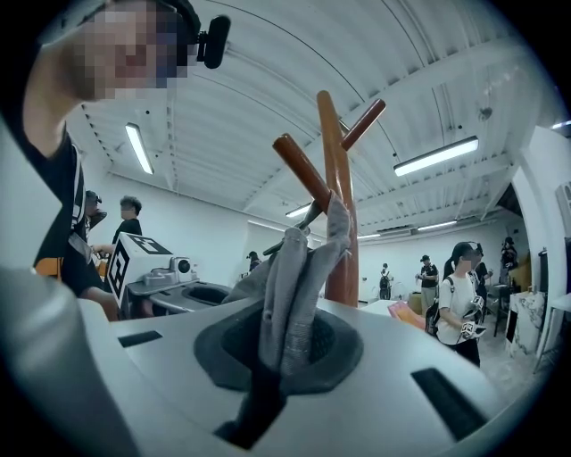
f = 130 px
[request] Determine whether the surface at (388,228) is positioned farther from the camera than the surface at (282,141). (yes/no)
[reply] Yes.
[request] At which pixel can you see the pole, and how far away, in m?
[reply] (342,272), 0.13 metres
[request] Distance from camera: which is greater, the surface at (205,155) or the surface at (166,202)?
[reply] The surface at (166,202).
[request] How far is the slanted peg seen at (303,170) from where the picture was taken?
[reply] Approx. 0.11 metres.
